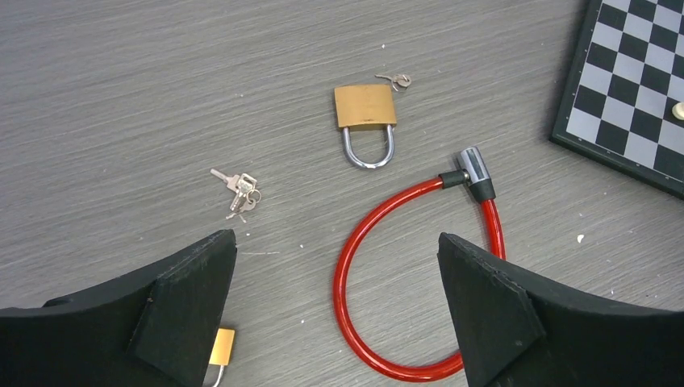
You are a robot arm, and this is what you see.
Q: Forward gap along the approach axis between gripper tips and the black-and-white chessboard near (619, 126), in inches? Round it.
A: 9 inches
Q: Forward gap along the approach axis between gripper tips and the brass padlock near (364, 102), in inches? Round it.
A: 10 inches
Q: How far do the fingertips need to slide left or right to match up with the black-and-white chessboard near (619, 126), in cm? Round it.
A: right 33 centimetres
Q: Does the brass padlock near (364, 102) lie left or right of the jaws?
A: right
